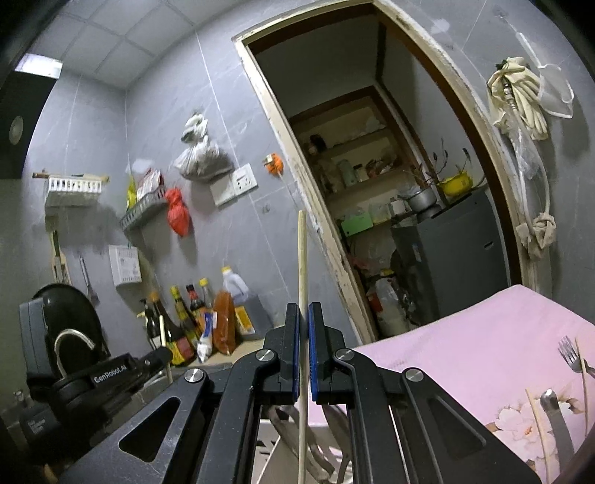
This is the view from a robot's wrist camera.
Q1. How distant is point (432, 325) from point (367, 61), in cm? No need to be exact. Write numbers in words.
A1. Two hundred nine centimetres

Q2. Which would the camera see as farther away: point (367, 61) or point (169, 124)?
A2. Point (367, 61)

Q3. Estimate how far point (289, 356) lies from point (459, 114) in the physical scene. Report lengths in cm. No need to be exact. Write numbers in words.
A3. One hundred two centimetres

Q4. What's the distance to point (334, 138) from the camera position, in cm? No need to be exact. Write numbers in words.
A4. One hundred ninety-three centimetres

